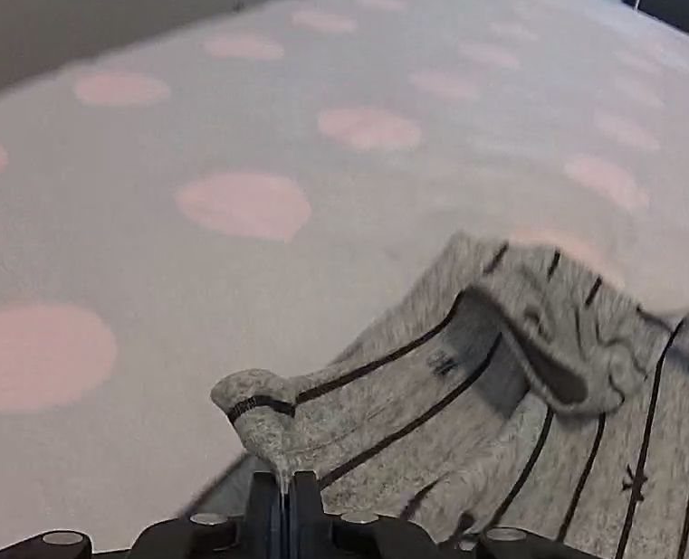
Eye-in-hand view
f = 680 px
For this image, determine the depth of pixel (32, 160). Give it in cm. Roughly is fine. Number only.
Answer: 33
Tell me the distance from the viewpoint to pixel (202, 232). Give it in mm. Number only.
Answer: 302
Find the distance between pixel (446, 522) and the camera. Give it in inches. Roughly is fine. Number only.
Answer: 7
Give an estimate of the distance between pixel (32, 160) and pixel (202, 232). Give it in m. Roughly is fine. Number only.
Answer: 0.11
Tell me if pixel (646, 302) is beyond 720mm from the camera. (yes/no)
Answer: no
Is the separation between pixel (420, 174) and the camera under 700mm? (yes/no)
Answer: yes
